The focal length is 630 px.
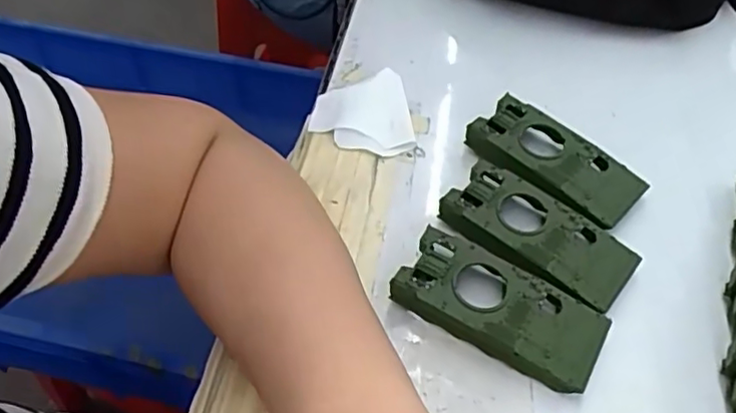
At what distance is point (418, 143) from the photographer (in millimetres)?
409

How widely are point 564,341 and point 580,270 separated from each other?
4.5cm

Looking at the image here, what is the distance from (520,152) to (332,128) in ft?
0.398

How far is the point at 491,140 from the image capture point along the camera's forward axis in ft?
1.274

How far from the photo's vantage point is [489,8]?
1.722 ft

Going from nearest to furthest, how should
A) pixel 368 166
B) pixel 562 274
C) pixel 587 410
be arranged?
pixel 587 410 → pixel 562 274 → pixel 368 166

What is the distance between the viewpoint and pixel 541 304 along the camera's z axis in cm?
32.0

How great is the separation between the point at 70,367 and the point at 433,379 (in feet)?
1.256

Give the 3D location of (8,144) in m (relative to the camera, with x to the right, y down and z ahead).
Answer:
(-0.124, -0.021, 0.215)

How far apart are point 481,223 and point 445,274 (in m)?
0.042

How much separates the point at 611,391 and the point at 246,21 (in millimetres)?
908

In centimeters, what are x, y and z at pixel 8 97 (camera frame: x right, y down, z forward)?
(-12.7, -3.8, 22.0)

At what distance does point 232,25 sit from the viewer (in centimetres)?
109.8

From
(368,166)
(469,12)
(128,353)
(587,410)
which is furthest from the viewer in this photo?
(469,12)

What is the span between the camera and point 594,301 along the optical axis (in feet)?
1.070

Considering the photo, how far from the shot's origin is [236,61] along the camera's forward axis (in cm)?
68.0

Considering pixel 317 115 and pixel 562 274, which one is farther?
pixel 317 115

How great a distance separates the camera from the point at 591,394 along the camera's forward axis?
0.992 ft

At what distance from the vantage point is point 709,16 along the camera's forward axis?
1.643 feet

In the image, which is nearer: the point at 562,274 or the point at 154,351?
the point at 562,274

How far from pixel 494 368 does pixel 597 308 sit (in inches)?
2.45

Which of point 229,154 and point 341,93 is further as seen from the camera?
point 341,93

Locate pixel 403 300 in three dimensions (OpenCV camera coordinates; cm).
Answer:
(1.9, 4.9, 32.6)
